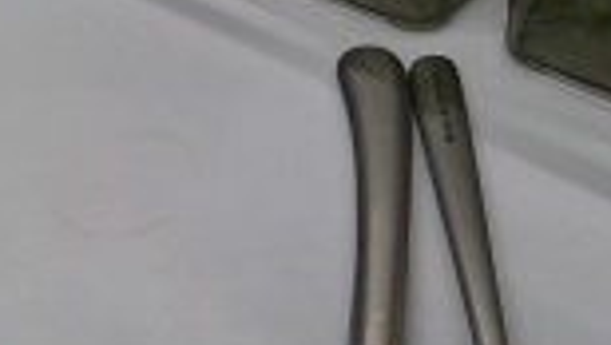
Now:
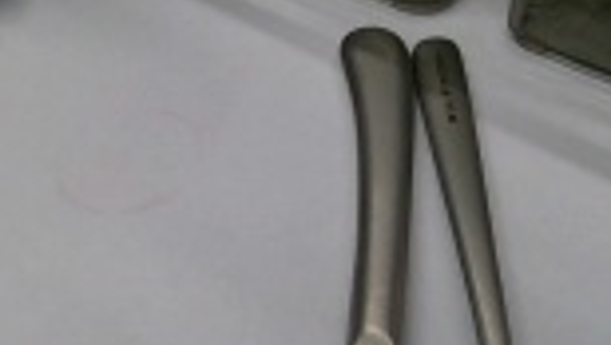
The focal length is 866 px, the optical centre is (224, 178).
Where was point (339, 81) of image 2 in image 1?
[335, 101]
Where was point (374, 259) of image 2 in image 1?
[373, 283]
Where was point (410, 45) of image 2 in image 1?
[407, 64]
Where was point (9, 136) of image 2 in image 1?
[5, 160]
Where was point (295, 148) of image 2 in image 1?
[292, 170]
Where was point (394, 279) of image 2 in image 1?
[393, 303]
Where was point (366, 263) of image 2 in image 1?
[365, 287]
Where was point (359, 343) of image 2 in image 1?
out of view
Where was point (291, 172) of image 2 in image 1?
[289, 194]
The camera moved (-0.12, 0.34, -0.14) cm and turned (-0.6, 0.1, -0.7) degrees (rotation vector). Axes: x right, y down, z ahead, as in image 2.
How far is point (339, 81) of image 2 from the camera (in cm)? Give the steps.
In image 1: (335, 101)
Lens distortion: small
Corrected for the turn = (335, 101) rotated by (0.6, -0.1, 0.7) degrees = (335, 93)
Shift in y = 93 - 81 = 12 px
Pixels from centre = 93 - 178 = -85 px
Depth = (focal length * move down - pixels from centre * move ahead) / shift = (866 * 0.34 - (-85) * (-0.14)) / 12 = (294.44 - 11.9) / 12 = 282.54 / 12 = 23.5 cm
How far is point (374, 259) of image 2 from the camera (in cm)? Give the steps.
In image 1: (373, 283)
Lens distortion: small
Corrected for the turn = (373, 283) rotated by (0.6, -0.1, 0.7) degrees = (370, 276)
Shift in y = 276 - 259 = 17 px
Pixels from centre = 276 - 178 = 98 px
Depth = (focal length * move down - pixels from centre * move ahead) / shift = (866 * 0.34 - 98 * (-0.14)) / 17 = (294.44 - (-13.72)) / 17 = 308.16 / 17 = 18.1 cm
